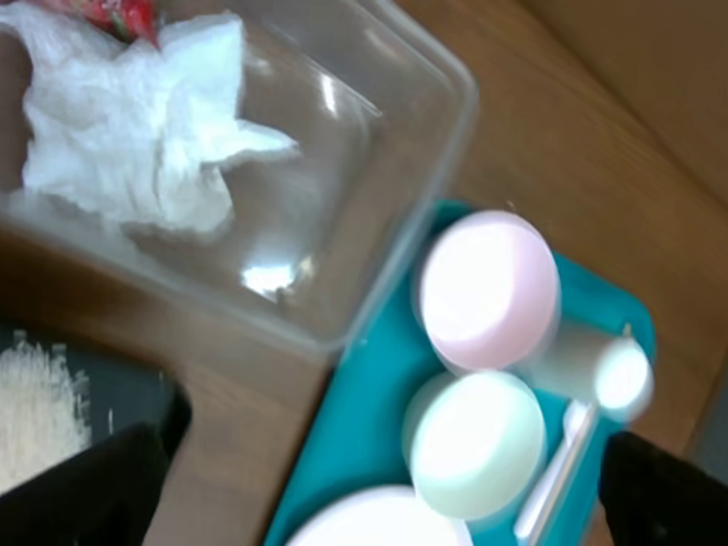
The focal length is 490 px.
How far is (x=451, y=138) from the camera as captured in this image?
28.6cm

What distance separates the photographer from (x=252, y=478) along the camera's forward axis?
14.42 inches

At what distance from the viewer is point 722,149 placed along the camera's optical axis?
0.418m

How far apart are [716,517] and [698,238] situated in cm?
55.3

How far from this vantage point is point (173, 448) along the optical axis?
0.338 m

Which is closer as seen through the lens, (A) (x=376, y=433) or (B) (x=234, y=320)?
(B) (x=234, y=320)

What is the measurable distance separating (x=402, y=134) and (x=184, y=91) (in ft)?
0.527

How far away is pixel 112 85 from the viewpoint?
0.885ft

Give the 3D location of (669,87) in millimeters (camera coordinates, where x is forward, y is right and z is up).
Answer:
(387, 248, 151)

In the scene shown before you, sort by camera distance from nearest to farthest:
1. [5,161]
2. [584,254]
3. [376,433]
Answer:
[5,161]
[376,433]
[584,254]

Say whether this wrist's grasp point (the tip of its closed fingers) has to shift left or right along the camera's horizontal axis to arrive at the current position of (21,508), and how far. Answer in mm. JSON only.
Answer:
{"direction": "left", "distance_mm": 46}

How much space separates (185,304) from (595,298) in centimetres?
36.1

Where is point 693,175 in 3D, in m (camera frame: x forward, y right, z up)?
(0.484, 0.336, 0.099)

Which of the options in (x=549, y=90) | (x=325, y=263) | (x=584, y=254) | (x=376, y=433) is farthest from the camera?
(x=584, y=254)

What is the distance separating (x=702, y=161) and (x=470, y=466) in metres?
0.357

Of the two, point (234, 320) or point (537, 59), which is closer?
point (234, 320)

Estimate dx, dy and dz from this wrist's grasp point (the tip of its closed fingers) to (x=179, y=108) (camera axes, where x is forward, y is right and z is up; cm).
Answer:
(19.6, -11.0, 13.0)

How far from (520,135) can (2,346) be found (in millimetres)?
405

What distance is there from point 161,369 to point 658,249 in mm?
475

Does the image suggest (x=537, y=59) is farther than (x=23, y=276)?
Yes

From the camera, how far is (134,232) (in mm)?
323

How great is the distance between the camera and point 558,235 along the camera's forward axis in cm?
44.5

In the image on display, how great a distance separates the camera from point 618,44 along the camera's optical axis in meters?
0.379

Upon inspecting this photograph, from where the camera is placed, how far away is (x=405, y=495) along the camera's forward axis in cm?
39.4

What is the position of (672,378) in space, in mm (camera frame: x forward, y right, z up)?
(520, 337, -115)

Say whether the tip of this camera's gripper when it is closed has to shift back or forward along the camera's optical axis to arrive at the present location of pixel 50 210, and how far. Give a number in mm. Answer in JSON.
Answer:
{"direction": "forward", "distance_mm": 165}

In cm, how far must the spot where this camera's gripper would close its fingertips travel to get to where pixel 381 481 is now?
33.6
